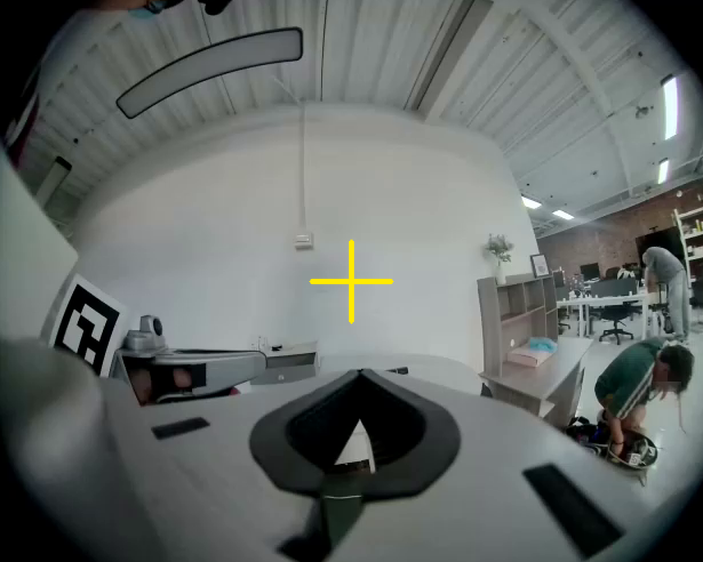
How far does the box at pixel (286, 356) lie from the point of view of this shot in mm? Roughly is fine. 625
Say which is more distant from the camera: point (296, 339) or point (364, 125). point (364, 125)
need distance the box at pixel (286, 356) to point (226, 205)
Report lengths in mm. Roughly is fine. 869
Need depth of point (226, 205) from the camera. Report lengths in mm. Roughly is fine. 812
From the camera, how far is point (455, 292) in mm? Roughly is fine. 890
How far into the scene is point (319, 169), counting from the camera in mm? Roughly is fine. 896
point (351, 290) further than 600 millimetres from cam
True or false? true
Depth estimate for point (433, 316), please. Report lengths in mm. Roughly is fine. 857
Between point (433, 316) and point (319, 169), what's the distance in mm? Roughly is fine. 1048
